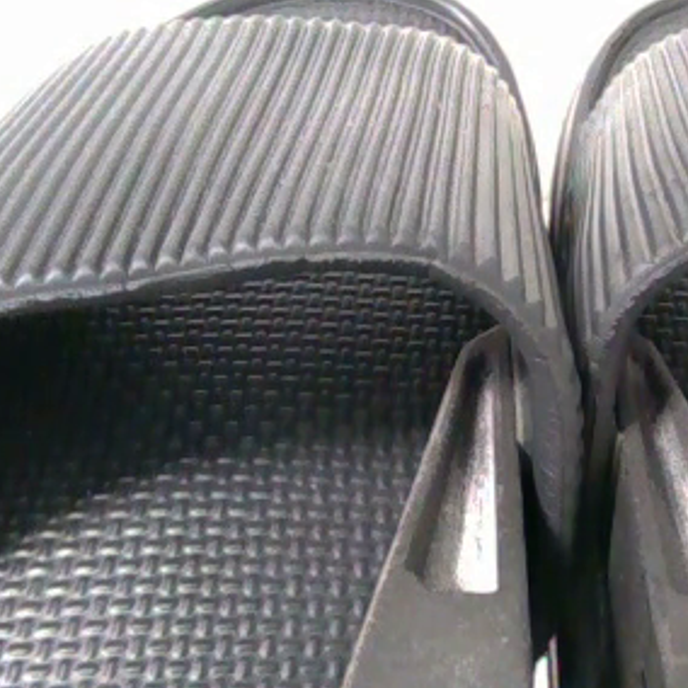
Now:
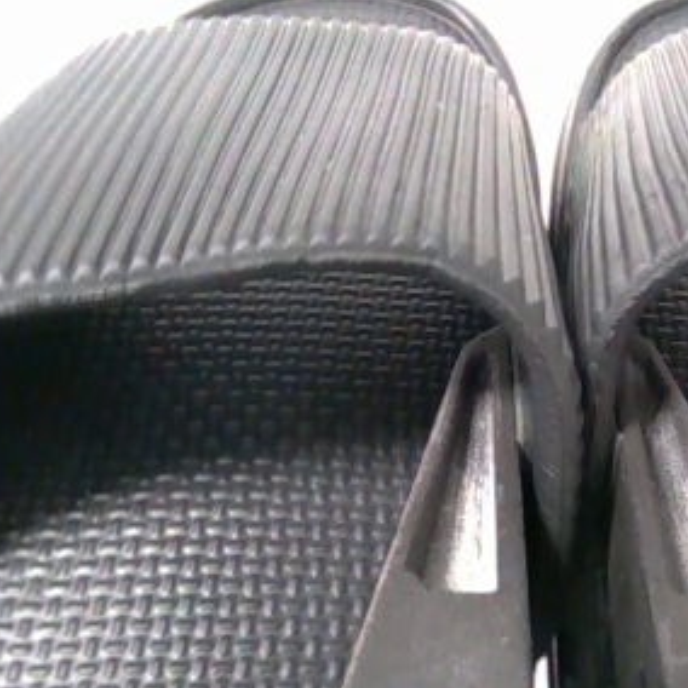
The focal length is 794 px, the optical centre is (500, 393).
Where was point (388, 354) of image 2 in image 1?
moved
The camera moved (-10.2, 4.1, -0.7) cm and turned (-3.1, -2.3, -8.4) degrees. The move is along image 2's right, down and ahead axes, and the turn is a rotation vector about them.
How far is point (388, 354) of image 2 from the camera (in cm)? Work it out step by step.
Match in image 1: it moved, so can't triangulate
Depth ≈ 12.1 cm
